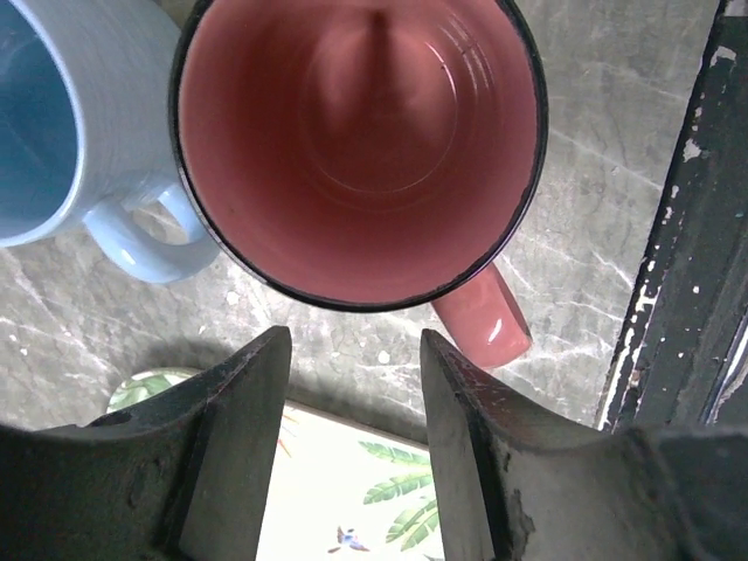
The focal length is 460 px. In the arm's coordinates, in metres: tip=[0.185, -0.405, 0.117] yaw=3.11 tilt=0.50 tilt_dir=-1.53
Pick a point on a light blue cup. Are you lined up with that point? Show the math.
Light blue cup: pixel (87, 158)
Spot straight below the gripper: (386, 247)
Error right in the image ≈ -0.091 m
Error up in the image ≈ 0.058 m
Image right, in the arm's axes = (cos(yaw), sin(yaw)) = (cos(3.11), sin(3.11)) = (-1.000, 0.032)
Image up, in the arm's axes = (-sin(yaw), cos(yaw)) = (-0.032, -1.000)
Move = error right · image right + error up · image up = -0.091 · (-1.000, 0.032) + 0.058 · (-0.032, -1.000) = (0.089, -0.061) m
Goal = tip + move = (0.185, -0.405) + (0.089, -0.061) = (0.274, -0.466) m
Length of the move = √(0.089² + (-0.061)²) = 0.108 m
Lined up (within 0.02 m)? 0.108 ≥ 0.02, so no
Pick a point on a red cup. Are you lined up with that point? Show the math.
Red cup: pixel (359, 139)
Spot straight below the gripper: (386, 247)
Error right in the image ≈ -0.011 m
Error up in the image ≈ 0.058 m
Image right, in the arm's axes = (cos(yaw), sin(yaw)) = (cos(3.11), sin(3.11)) = (-1.000, 0.032)
Image up, in the arm's axes = (-sin(yaw), cos(yaw)) = (-0.032, -1.000)
Move = error right · image right + error up · image up = -0.011 · (-1.000, 0.032) + 0.058 · (-0.032, -1.000) = (0.009, -0.058) m
Goal = tip + move = (0.185, -0.405) + (0.009, -0.058) = (0.194, -0.463) m
Length of the move = √(0.009² + (-0.058)²) = 0.059 m
Lined up (within 0.02 m)? 0.059 ≥ 0.02, so no
